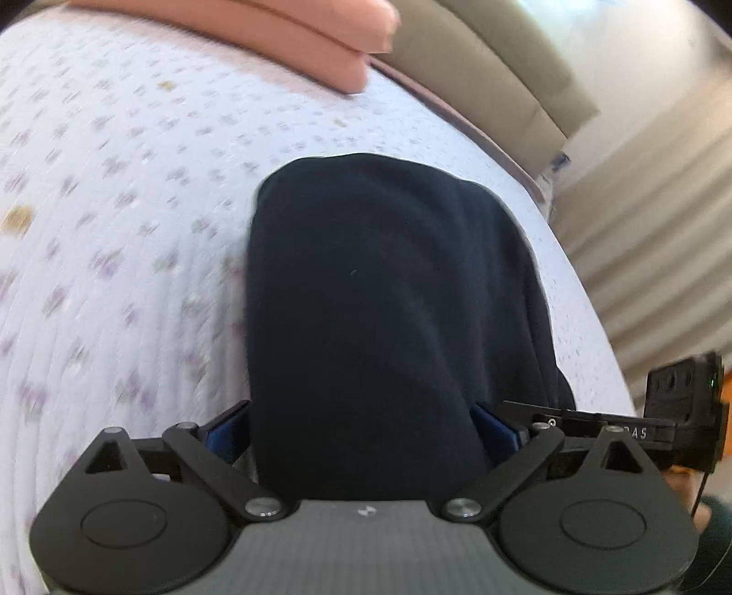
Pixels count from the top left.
Prompt: Relative to point [227, 200], how far back does point [497, 162] sit? Answer in cm.
Response: 100.6

Prompt: camera to point [356, 121] distance pls
Answer in cm.
Response: 48.0

Prompt: depth of point [648, 179]
Answer in cm.
Response: 127.0

Prompt: Which is at less depth: point [342, 537] or point [188, 366]?
Response: point [342, 537]

Prompt: Not the pixel distance, the real one: how far is point [480, 59] from point [188, 366]? Answer in cm.
Response: 133.8

